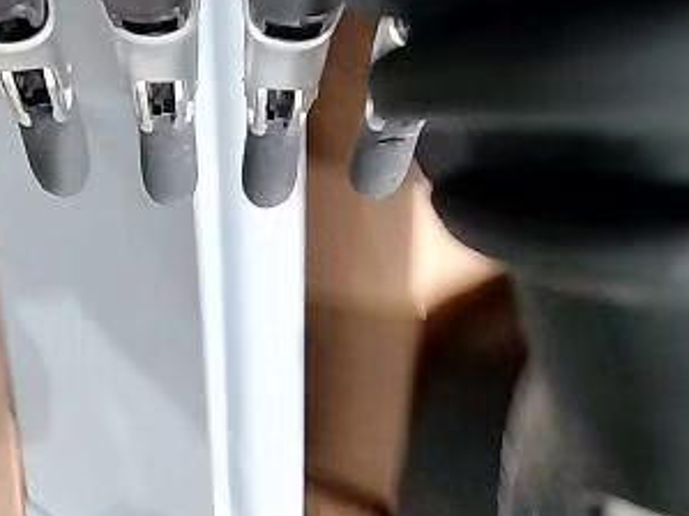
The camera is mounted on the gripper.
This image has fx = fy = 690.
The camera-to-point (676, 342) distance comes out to 5.8 centimetres.
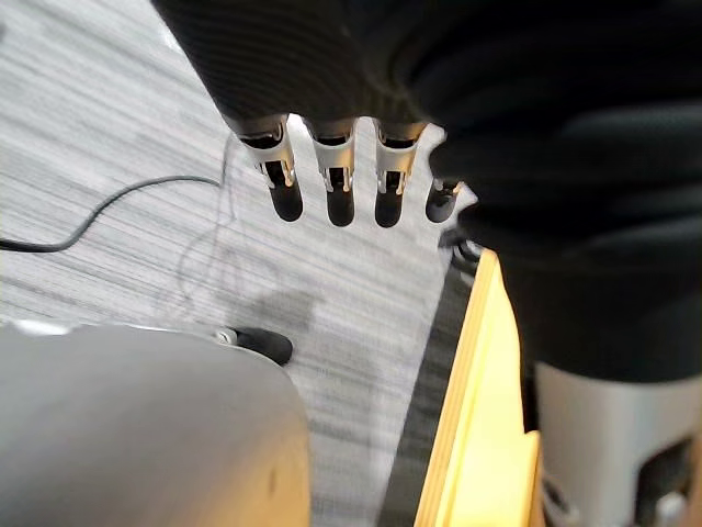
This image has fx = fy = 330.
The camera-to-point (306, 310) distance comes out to 62.6 centimetres.
